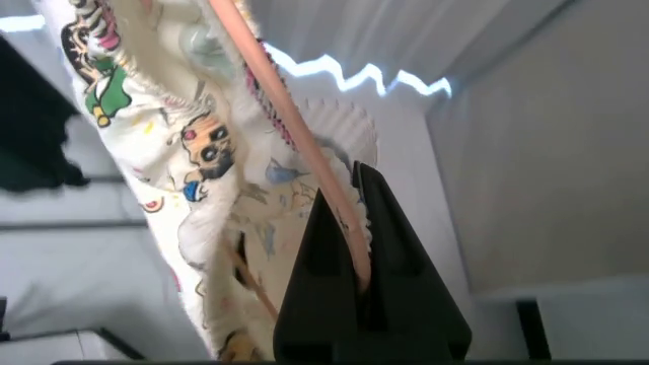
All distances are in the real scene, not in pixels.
(1) What's the distance between the spot at pixel column 148, row 307 and the spot at pixel column 511, row 30?
Solution: 151.8 cm
(2) Roughly how far is the spot at pixel column 401, row 104 from the spot at pixel column 76, row 293 in the actual scene?
Solution: 133.6 cm
(3) Please estimate how far the spot at pixel column 491, row 137 lies from the spot at pixel column 564, row 251.
Solution: 45.9 cm
(4) what is distance of the spot at pixel column 401, row 104 to the camera
Solution: 145.0 cm
(5) For the spot at pixel column 148, row 307 and the spot at pixel column 511, row 30, which is farther from the camera?
Solution: the spot at pixel column 511, row 30
(6) How far off is the spot at pixel column 491, row 137 from whoever took this picture?
Solution: 120.6 cm
(7) What distance separates the spot at pixel column 397, row 44 from the camera?
Solution: 132.0 cm
(8) So how far away from us is the spot at pixel column 76, row 293 in this picture?
Solution: 88.1 cm
